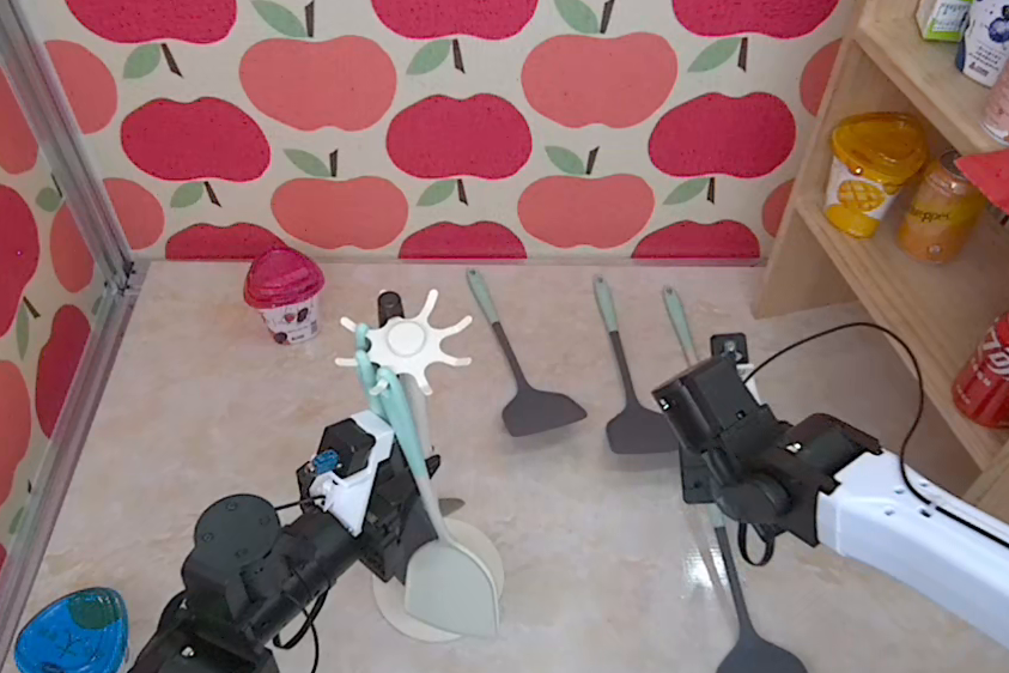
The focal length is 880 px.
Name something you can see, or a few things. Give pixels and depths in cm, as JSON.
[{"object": "orange schweppes can", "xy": [938, 214], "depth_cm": 88.4}, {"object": "blue plastic bowl", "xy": [74, 642], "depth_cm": 79.2}, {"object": "pink lid yogurt cup", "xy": [281, 285], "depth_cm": 107.2}, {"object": "yellow mango cup", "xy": [875, 152], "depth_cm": 90.9}]
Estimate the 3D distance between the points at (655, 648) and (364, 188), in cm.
68.1
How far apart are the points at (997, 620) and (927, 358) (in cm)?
41.5
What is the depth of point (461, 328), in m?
0.63
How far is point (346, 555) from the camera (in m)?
0.68
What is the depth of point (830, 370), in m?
1.14
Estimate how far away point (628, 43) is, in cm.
102.5
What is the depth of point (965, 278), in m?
0.93
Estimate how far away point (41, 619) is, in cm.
79.2
